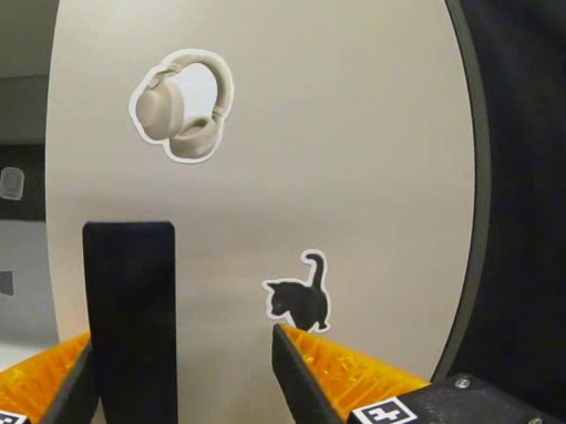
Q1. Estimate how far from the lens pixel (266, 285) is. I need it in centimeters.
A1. approx. 18.2 cm

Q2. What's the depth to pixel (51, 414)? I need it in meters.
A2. approx. 0.073 m

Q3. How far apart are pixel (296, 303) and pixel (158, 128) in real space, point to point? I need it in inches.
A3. approx. 5.0 in

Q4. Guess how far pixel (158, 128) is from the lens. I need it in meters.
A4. approx. 0.154 m

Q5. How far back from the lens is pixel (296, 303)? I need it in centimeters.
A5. approx. 19.0 cm

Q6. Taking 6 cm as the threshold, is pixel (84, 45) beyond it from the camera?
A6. yep

